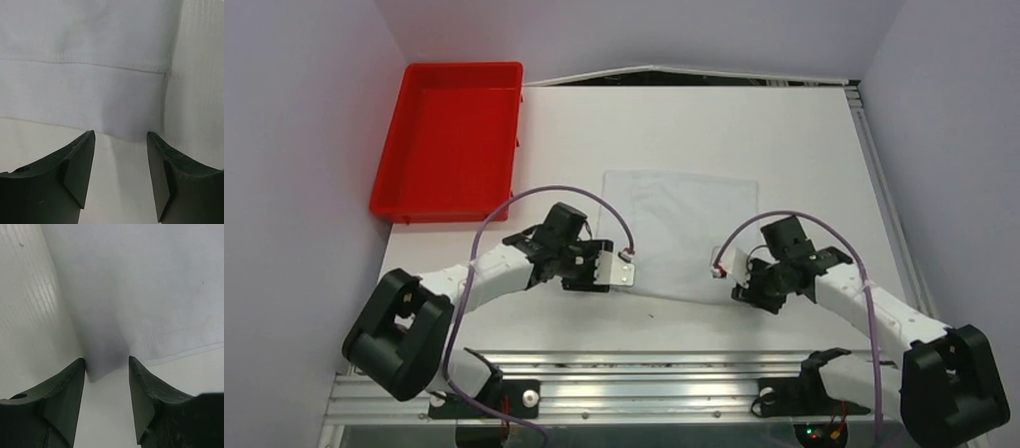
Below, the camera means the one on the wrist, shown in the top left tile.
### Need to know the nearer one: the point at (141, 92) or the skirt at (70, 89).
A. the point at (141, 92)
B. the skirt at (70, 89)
A. the point at (141, 92)

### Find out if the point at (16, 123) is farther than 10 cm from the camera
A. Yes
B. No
A. Yes

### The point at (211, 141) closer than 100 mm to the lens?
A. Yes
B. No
B. No

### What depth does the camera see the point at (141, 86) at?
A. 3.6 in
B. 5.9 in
B. 5.9 in

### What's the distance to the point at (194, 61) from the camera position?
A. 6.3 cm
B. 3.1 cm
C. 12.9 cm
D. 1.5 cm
C. 12.9 cm

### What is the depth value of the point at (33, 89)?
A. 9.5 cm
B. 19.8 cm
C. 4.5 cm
B. 19.8 cm

